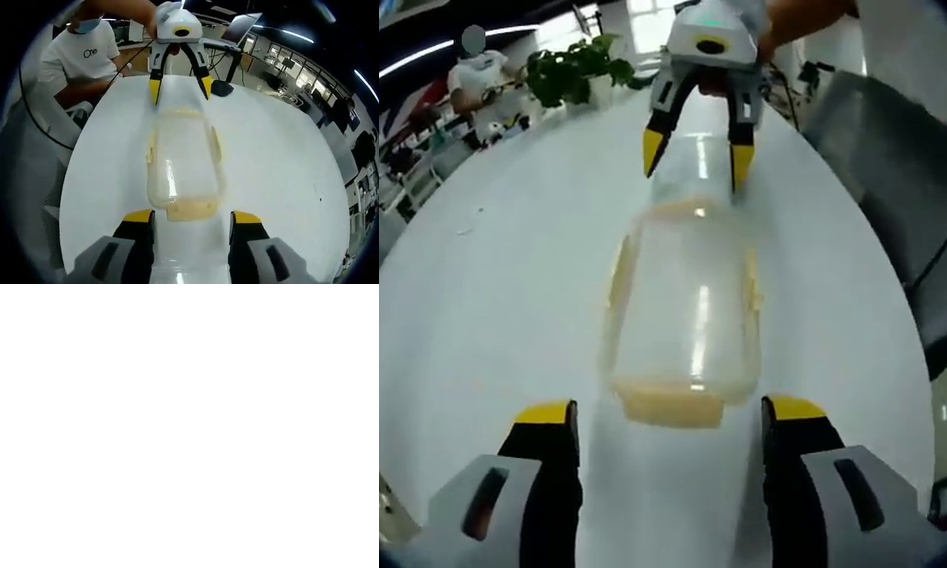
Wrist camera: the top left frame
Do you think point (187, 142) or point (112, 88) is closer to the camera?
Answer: point (187, 142)
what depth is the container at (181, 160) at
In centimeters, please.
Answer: approx. 19.2 cm
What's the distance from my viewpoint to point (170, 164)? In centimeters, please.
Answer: approx. 18.4 cm
